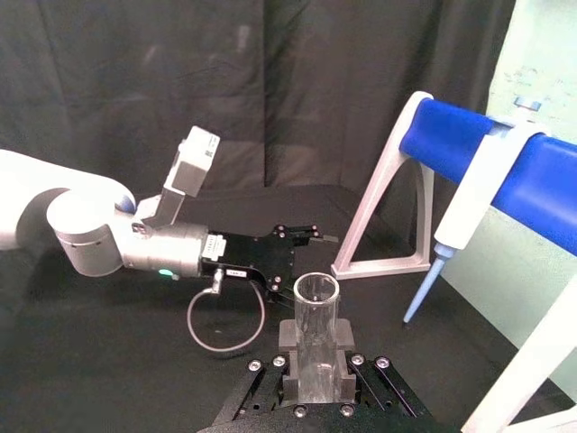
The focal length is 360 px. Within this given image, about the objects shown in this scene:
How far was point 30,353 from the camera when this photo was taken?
0.382 m

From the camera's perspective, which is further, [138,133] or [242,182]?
[242,182]

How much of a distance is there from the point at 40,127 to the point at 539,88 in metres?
0.942

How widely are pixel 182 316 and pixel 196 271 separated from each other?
0.113 m

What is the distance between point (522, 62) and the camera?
69.7cm

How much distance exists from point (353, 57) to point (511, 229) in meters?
0.495

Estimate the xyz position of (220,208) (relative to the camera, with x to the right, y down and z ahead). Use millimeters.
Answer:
(-136, -17, 718)

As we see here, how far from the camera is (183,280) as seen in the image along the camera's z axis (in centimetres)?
50.7

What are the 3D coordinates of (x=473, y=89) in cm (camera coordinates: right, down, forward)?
(39.0, -26.7, 73.8)

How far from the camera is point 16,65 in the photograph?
0.597 meters

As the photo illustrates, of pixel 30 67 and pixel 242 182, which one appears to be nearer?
pixel 30 67

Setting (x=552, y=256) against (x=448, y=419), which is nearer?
(x=448, y=419)

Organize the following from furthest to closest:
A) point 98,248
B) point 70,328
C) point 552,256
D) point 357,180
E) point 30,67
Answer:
point 357,180, point 552,256, point 30,67, point 70,328, point 98,248

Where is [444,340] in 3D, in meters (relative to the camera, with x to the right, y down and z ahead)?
(0.200, 0.157, 0.449)

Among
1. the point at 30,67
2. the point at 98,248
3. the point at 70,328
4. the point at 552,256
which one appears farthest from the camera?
the point at 552,256

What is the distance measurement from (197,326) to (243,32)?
0.523 meters

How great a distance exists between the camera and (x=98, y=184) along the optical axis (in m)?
0.381

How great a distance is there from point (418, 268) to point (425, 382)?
0.215m

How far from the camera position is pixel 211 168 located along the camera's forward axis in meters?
0.775

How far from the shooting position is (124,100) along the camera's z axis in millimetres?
663

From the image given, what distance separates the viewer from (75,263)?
0.367 meters

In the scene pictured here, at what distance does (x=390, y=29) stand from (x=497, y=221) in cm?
47.3

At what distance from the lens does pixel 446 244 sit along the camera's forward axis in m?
0.324
